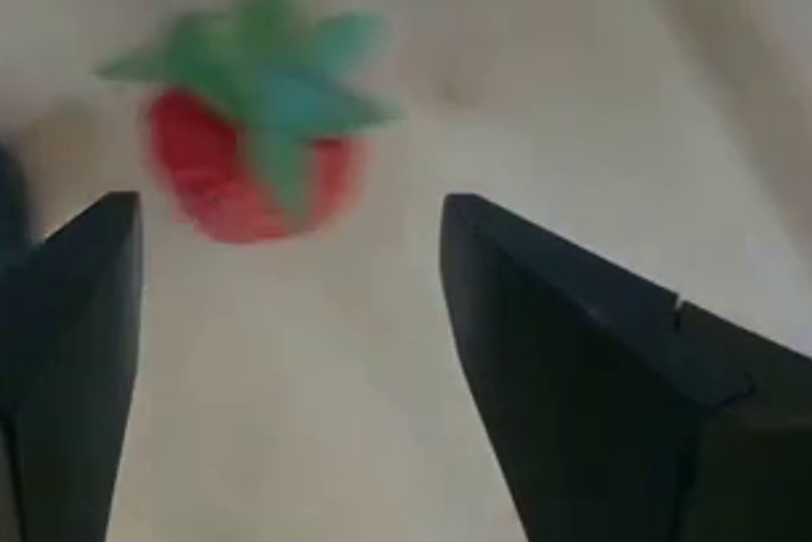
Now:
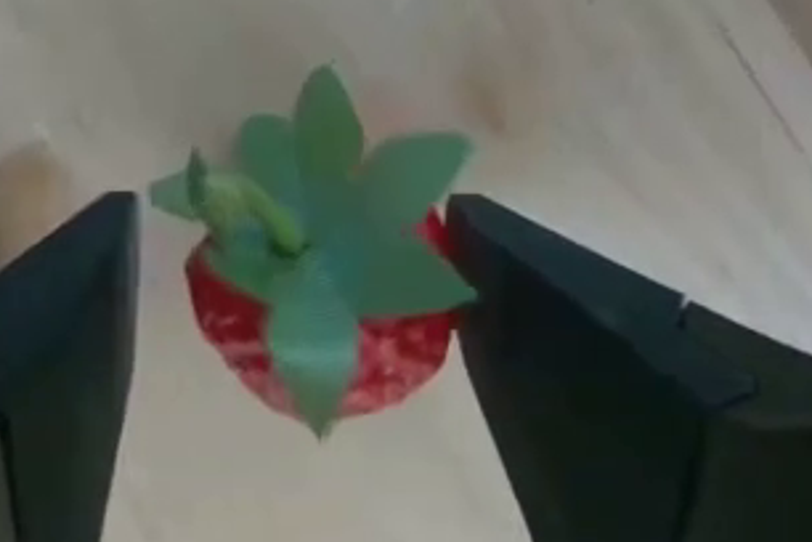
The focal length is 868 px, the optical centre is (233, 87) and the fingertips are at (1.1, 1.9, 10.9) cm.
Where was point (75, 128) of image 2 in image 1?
[106, 86]
